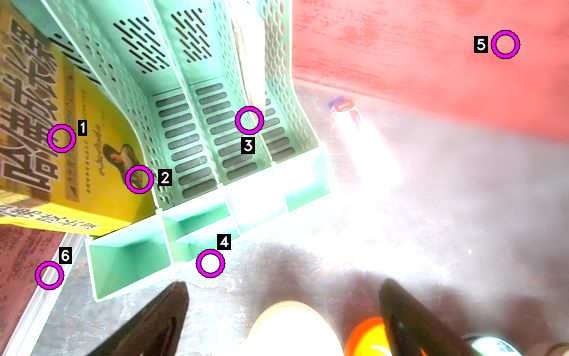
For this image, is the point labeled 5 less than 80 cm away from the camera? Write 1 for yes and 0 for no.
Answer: 1
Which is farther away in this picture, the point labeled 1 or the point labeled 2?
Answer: The point labeled 2
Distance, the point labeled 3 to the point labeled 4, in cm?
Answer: 22.8 cm
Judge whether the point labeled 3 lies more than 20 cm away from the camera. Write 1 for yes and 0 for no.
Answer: 1
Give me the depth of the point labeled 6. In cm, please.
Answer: 32.4 cm
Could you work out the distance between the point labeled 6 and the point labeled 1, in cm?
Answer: 29.2 cm
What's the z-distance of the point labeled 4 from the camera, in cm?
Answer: 32.0 cm
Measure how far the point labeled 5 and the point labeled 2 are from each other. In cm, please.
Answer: 63.1 cm
